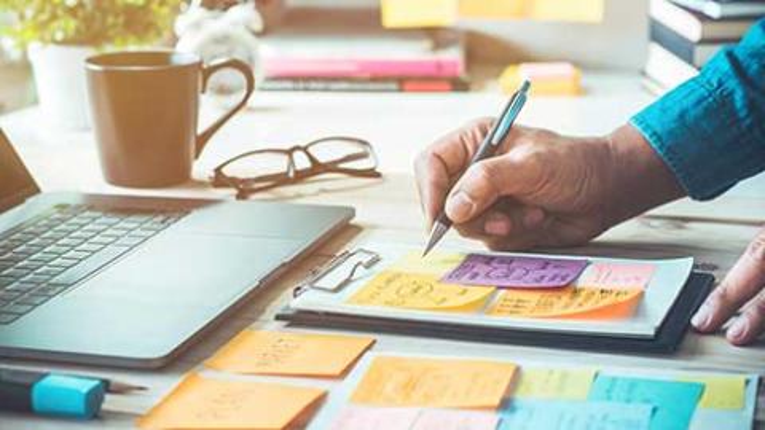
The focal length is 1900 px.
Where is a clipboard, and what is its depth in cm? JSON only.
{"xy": [483, 332], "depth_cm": 108.4}
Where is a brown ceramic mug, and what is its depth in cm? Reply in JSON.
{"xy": [152, 113], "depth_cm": 143.2}
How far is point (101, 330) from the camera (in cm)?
108.3
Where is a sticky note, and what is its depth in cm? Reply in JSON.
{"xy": [289, 354], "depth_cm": 106.7}
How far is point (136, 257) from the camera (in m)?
1.212
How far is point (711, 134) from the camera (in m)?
1.313
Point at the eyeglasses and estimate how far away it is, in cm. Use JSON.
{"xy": [297, 164], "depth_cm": 150.3}
